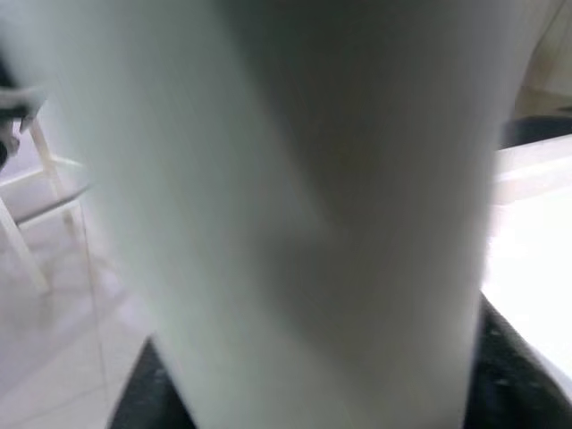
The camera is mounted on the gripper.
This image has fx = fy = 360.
<question>please estimate depth for pixel 298,206
1. 9.3 centimeters
2. 4.5 centimeters</question>
<answer>2</answer>
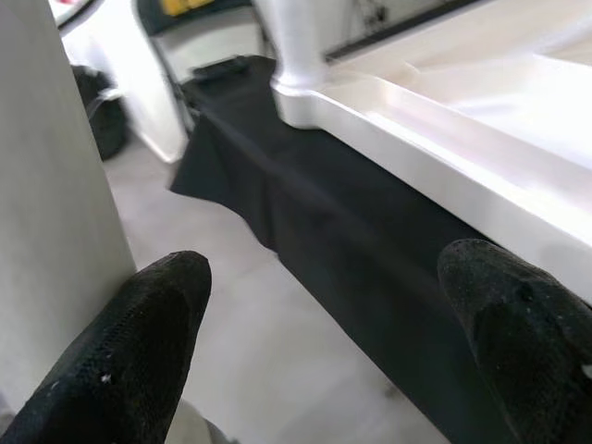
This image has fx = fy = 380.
<question>please estimate depth for pixel 162,277
1. 2.1 centimeters
2. 3.2 centimeters
3. 7.8 centimeters
4. 5.0 centimeters</question>
<answer>3</answer>
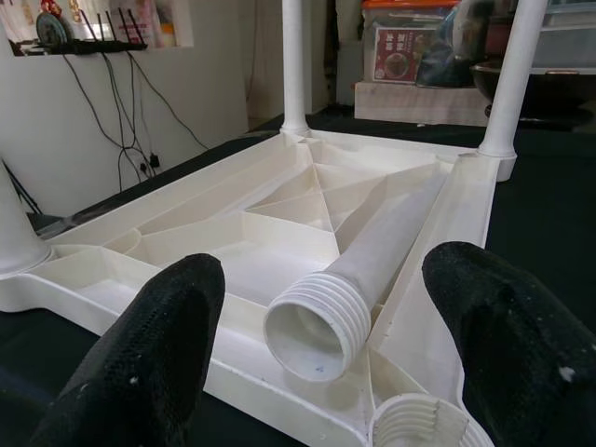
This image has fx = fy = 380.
<question>please estimate depth for pixel 464,20
1. 246.5 centimeters
2. 524.5 centimeters
3. 1116.0 centimeters
4. 115.9 centimeters</question>
<answer>4</answer>
